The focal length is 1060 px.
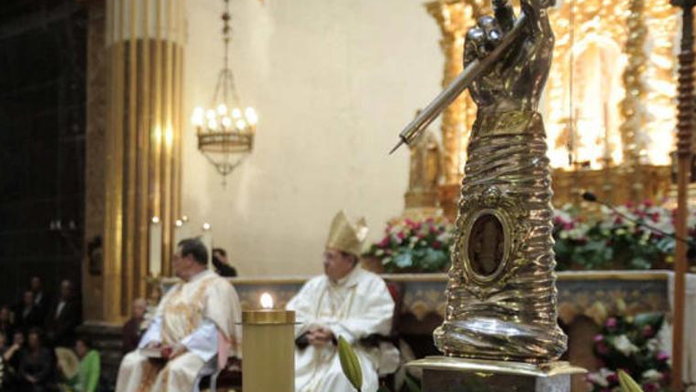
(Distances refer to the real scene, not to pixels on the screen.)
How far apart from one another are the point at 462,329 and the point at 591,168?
22.2 feet

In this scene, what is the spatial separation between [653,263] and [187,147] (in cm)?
636

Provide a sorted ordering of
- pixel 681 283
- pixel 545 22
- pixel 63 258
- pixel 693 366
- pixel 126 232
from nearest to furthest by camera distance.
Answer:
pixel 545 22 → pixel 681 283 → pixel 693 366 → pixel 126 232 → pixel 63 258

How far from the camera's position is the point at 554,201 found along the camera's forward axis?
28.6 ft

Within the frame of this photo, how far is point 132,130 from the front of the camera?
11.6m

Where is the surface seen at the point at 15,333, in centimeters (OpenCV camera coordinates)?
(-405, 167, 1294)

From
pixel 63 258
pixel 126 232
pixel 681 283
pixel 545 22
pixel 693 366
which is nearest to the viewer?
pixel 545 22

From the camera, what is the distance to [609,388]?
572 cm

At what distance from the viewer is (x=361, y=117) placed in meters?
12.6

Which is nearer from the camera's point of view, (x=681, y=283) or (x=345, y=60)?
(x=681, y=283)

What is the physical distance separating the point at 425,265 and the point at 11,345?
19.3ft

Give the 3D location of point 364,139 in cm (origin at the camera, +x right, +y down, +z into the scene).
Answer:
(20, -68, 1256)

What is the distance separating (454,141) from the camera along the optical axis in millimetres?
9887

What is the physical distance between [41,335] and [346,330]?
7.44 m

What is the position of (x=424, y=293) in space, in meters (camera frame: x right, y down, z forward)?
(0.48, 0.60, 6.54)

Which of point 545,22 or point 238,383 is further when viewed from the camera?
point 238,383

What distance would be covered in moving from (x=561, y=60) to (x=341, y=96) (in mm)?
3999

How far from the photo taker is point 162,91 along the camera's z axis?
38.3ft

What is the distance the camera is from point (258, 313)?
1733mm

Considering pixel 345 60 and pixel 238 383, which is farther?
pixel 345 60

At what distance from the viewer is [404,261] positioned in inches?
332

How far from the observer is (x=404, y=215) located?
32.5ft

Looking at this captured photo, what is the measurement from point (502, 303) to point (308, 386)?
3650mm
